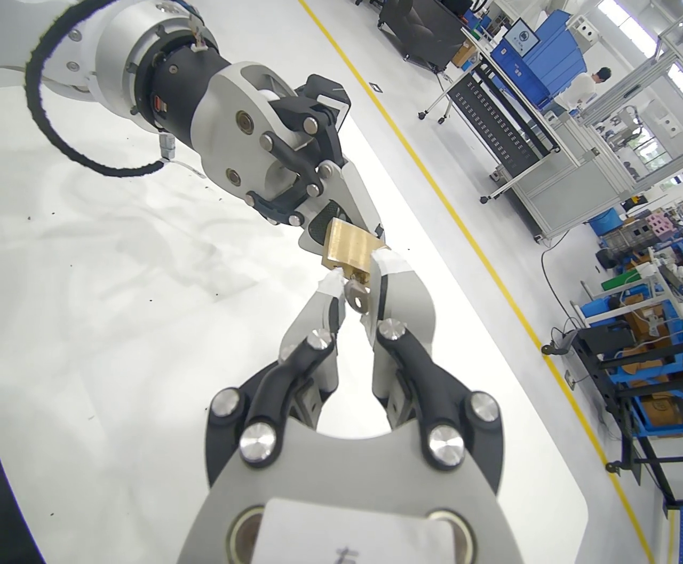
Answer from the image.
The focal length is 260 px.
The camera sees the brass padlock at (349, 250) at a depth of 14.2 cm.
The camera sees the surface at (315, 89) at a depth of 19.0 cm.
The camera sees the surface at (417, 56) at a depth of 395.4 cm.
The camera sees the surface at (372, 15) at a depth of 396.4 cm.
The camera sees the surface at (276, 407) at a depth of 6.6 cm.
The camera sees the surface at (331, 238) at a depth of 14.0 cm.
